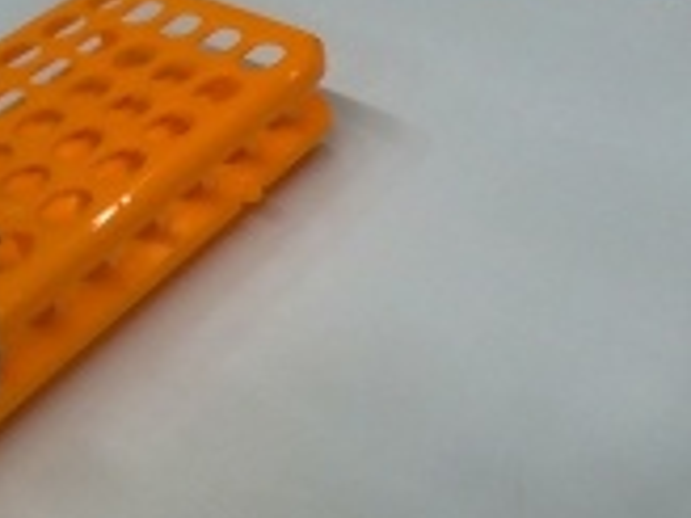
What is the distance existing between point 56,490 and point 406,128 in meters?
0.182

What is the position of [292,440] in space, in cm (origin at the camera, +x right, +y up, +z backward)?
(-1.5, -5.1, -26.9)

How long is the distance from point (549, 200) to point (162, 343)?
14.0 cm

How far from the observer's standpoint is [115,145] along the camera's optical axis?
0.980 ft

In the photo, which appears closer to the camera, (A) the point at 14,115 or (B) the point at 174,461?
(B) the point at 174,461

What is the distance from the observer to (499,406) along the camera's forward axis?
266 millimetres

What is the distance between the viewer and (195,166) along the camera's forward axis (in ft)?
0.966

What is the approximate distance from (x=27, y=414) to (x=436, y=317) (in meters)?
0.131

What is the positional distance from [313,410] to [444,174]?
10.8cm

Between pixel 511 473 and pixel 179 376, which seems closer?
pixel 511 473

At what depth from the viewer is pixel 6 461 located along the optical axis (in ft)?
0.914

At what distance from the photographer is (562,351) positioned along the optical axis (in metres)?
0.275

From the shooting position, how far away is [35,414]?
0.289 meters

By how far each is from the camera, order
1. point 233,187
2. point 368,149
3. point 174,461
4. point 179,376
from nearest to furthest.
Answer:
point 174,461, point 179,376, point 233,187, point 368,149

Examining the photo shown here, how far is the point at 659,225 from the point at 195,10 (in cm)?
18.9

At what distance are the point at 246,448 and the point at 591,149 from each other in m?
0.165

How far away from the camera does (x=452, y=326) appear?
0.288 metres

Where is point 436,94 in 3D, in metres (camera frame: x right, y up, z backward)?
(0.037, 0.067, -0.369)

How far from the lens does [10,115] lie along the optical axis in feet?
1.044

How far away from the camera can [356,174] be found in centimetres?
34.3

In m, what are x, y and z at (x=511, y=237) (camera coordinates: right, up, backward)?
(0.056, 0.008, -0.309)

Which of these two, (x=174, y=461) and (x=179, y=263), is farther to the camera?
(x=179, y=263)

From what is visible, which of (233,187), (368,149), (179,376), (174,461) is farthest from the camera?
(368,149)
